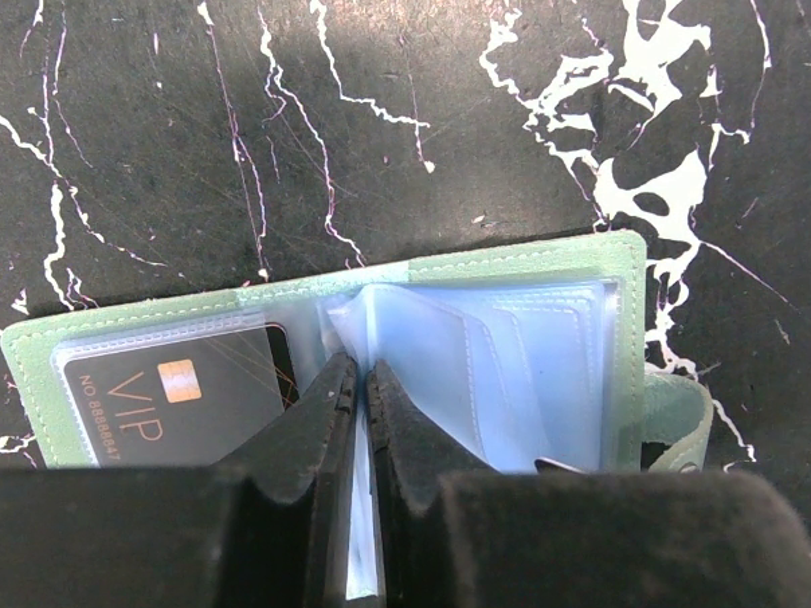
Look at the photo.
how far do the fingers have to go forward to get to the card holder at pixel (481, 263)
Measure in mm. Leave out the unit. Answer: 17
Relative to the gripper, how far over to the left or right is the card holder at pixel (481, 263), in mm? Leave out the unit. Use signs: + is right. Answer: 30
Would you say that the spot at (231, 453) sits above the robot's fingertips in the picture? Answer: no
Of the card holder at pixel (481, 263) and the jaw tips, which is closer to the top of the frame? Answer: the card holder at pixel (481, 263)
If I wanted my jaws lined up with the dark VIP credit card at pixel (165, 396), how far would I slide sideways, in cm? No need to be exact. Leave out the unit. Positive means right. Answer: -5
